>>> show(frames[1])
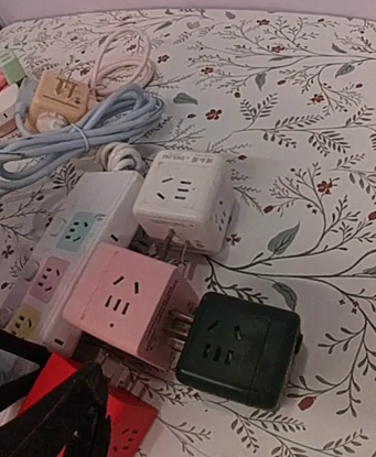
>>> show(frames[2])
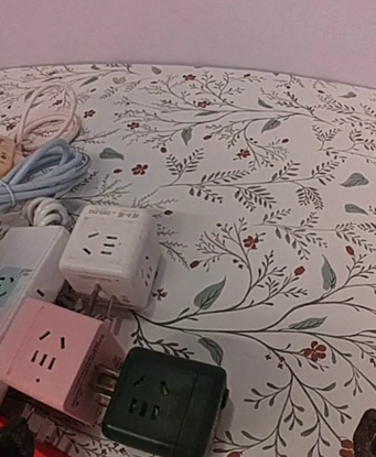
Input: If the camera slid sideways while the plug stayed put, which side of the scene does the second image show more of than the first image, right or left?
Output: Right.
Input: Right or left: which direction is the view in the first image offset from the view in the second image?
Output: Left.
